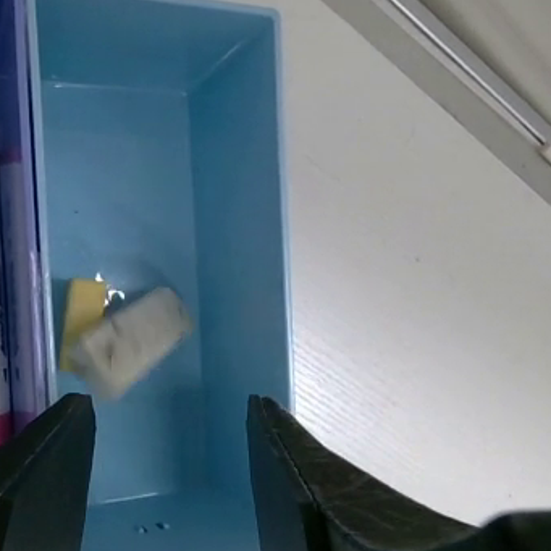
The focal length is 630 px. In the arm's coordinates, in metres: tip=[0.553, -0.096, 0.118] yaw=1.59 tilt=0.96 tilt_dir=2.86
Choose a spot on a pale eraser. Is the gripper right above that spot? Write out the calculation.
Pale eraser: pixel (130, 341)
Going straight down, the gripper lands at: (88, 386)
Error right in the picture ≈ 0.015 m
Error up in the picture ≈ 0.016 m
Picture right, in the arm's axes = (cos(yaw), sin(yaw)) = (cos(1.59), sin(1.59)) = (-0.019, 1.000)
Picture up, in the arm's axes = (-sin(yaw), cos(yaw)) = (-1.000, -0.019)
Move = error right × picture right + error up × picture up = 0.015 × (-0.019, 1.000) + 0.016 × (-1.000, -0.019) = (-0.016, 0.015) m
Goal = tip + move = (0.553, -0.096) + (-0.016, 0.015) = (0.537, -0.081) m
Length of the move = √((-0.016)² + 0.015²) = 0.022 m
Lined up (within 0.02 m)? 0.022 ≥ 0.02, so no
